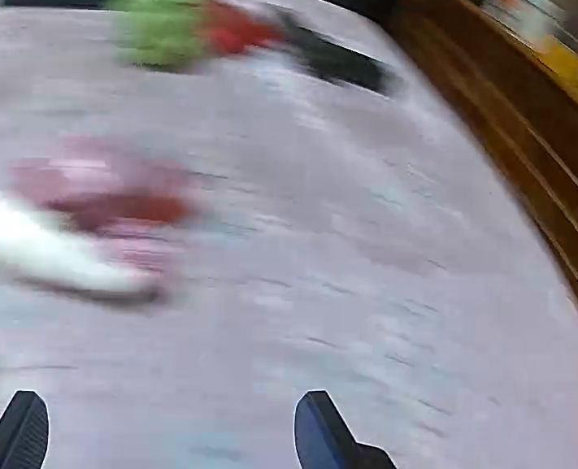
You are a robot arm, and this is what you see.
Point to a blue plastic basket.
I don't see the blue plastic basket anywhere in the frame.

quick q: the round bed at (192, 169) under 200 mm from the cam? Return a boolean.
I can't answer that: there isn't a round bed in the photo.

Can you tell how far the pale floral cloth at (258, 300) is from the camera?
Approximately 244 mm.

